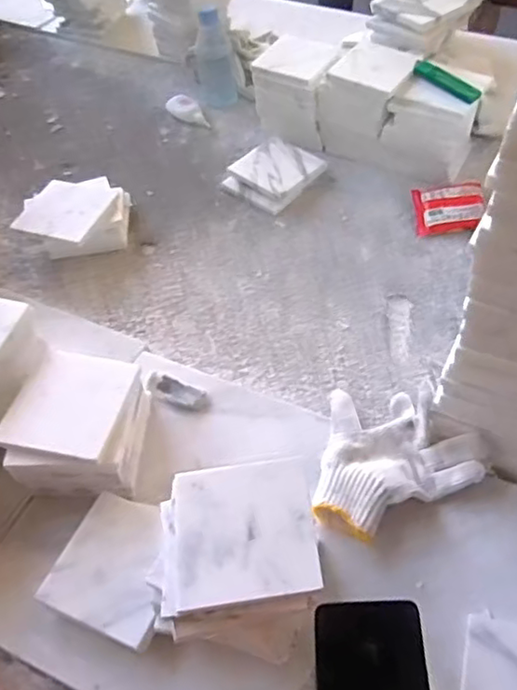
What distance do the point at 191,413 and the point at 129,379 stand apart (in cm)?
10.0

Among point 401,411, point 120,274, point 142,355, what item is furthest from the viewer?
point 120,274

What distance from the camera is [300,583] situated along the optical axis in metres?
0.45

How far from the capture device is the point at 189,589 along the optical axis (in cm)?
45.8

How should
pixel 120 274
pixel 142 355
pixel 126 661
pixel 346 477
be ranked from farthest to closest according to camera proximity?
pixel 120 274 → pixel 142 355 → pixel 346 477 → pixel 126 661

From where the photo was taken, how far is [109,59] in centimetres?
117.3

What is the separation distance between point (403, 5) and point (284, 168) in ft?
1.00

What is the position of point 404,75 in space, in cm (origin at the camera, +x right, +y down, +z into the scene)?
(20.2, -37.4, 84.6)

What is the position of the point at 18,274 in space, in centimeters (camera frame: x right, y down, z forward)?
(-31.1, -9.3, 84.7)

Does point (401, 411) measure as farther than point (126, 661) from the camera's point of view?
Yes

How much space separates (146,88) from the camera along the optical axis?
1101 mm

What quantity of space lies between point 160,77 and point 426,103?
0.52m

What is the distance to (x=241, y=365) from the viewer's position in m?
0.73

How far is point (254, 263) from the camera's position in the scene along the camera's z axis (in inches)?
32.35

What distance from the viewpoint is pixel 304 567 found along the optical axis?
1.500ft

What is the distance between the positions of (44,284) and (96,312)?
3.63 inches

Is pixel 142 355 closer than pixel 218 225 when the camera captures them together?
Yes

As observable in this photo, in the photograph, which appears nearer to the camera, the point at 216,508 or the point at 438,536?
the point at 216,508

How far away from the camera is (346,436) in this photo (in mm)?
638

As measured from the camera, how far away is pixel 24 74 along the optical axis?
46.46 inches

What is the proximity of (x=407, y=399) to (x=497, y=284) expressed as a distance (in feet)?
0.80

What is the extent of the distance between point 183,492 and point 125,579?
0.386 feet

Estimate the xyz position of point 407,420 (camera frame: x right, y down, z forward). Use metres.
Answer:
(0.151, 0.076, 0.639)
